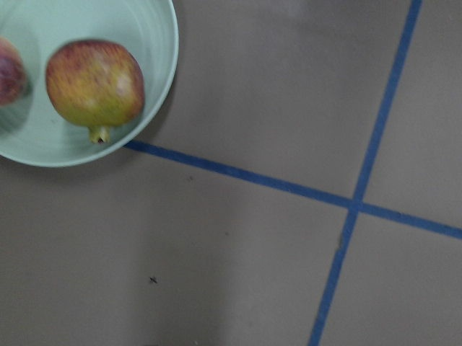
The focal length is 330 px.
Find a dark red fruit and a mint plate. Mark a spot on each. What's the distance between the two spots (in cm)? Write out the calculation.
Dark red fruit: pixel (9, 74), depth ≈ 29.2 cm
Mint plate: pixel (72, 14), depth ≈ 32.2 cm
Difference in the image plane ≈ 7.9 cm
Depth difference = 32.2 - 29.2 = 3.0 cm
Total distance = sqrt(difference in the image plane^2 + depth difference^2) = sqrt(7.9^2 + 3.0^2) = 8.5 cm
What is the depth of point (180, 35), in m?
0.33
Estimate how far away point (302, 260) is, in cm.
32.0
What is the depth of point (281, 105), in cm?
32.1
